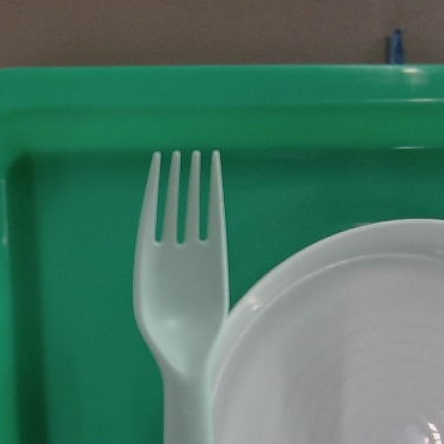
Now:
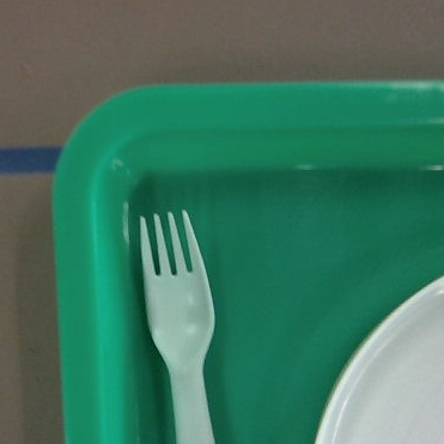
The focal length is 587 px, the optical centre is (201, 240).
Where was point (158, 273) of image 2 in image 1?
moved
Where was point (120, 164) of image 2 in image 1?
moved
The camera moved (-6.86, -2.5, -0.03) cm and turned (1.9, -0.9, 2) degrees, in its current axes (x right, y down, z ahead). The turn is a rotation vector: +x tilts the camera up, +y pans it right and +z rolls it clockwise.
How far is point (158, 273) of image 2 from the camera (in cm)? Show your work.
Same point in image 1: it moved, so can't triangulate
Estimated depth ≈ 22.1 cm
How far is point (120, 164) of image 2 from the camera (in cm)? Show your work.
Same point in image 1: it moved, so can't triangulate
Estimated depth ≈ 20.4 cm
